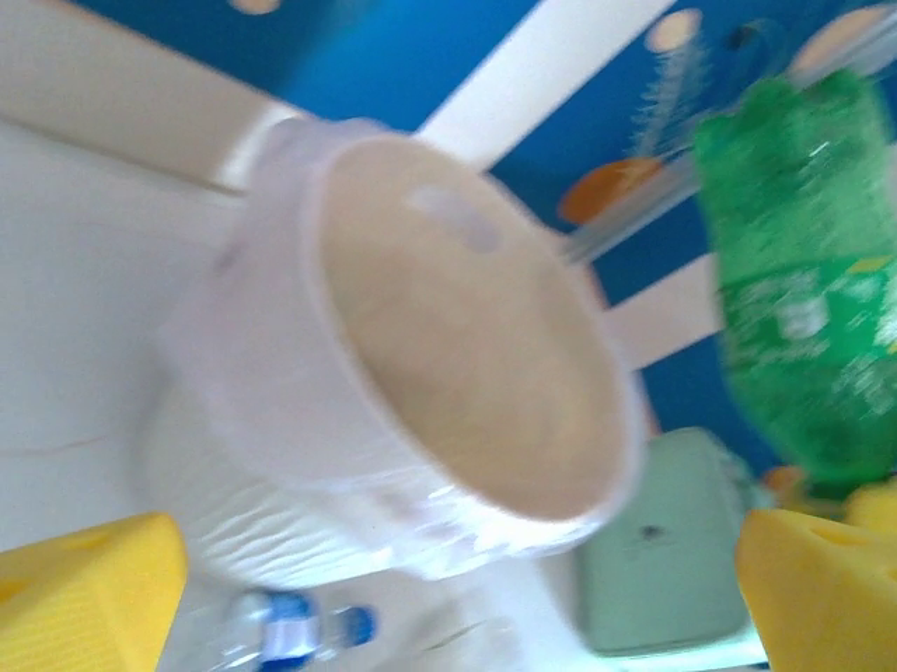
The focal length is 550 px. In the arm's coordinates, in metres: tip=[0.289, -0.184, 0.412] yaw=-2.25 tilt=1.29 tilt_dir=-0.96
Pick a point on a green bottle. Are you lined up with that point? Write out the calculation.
Green bottle: at (792, 168)
Where the gripper would land if lowered vertically: below the image
Offset right in the image ~ 0.084 m
Offset up in the image ~ 0.123 m
Image right, in the arm's axes = (cos(yaw), sin(yaw)) = (cos(-2.25), sin(-2.25)) = (-0.628, -0.778)
Image up, in the arm's axes = (-sin(yaw), cos(yaw)) = (0.778, -0.628)
Move = offset right * image right + offset up * image up = 0.084 * (-0.628, -0.778) + 0.123 * (0.778, -0.628) = (0.043, -0.143) m
Target = tip + move = (0.289, -0.184) + (0.043, -0.143) = (0.332, -0.327) m
Distance to move = sqrt(0.043**2 + (-0.143)**2) = 0.149 m
Lined up (within 0.02 m)? 0.149 >= 0.02, so no
